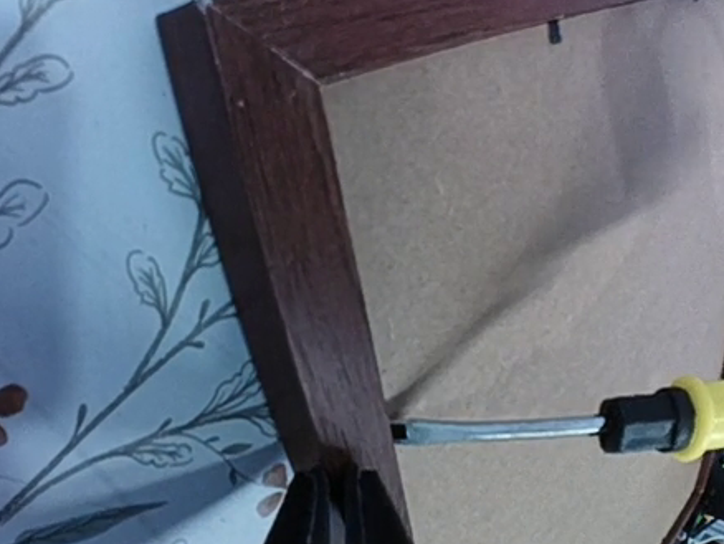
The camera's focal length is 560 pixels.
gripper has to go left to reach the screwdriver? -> No.
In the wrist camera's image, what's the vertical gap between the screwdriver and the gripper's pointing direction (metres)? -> Up by 0.006 meters.
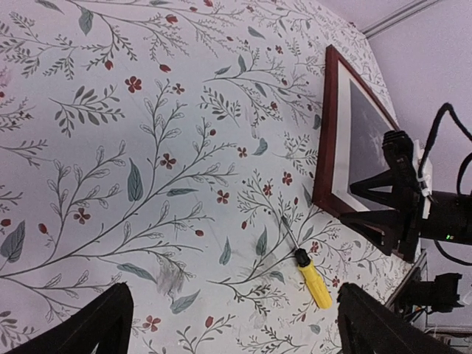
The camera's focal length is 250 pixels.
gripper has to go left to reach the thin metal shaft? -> No.
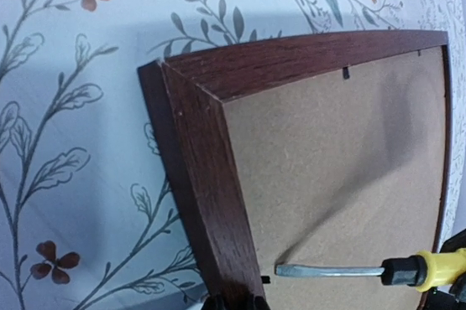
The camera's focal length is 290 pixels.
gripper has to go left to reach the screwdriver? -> No.
